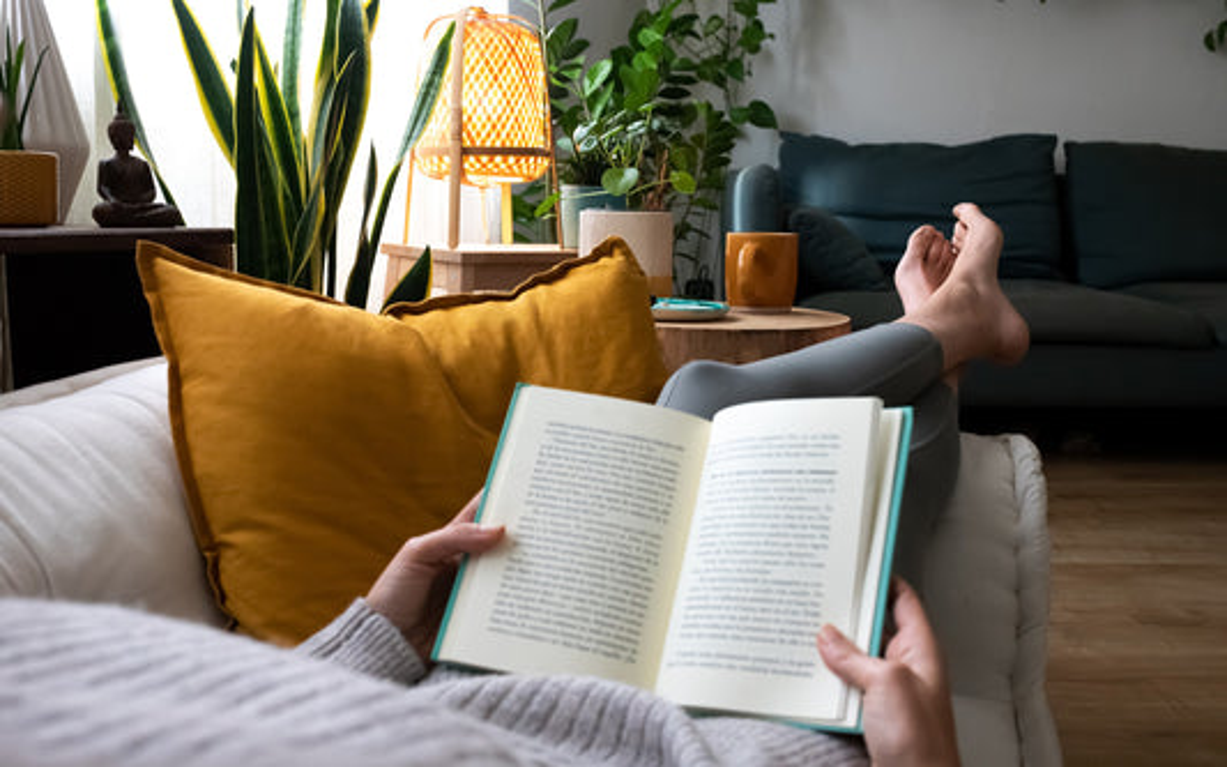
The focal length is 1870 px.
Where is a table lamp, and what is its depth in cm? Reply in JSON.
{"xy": [486, 111], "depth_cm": 301.0}
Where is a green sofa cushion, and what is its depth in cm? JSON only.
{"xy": [931, 192], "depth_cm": 400.2}
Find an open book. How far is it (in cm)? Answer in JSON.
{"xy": [687, 549], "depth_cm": 135.3}
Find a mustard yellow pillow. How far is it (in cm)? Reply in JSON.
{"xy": [362, 415], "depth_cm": 154.0}
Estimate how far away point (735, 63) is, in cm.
423.7
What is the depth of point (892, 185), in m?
4.011
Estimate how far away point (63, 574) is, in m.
1.360
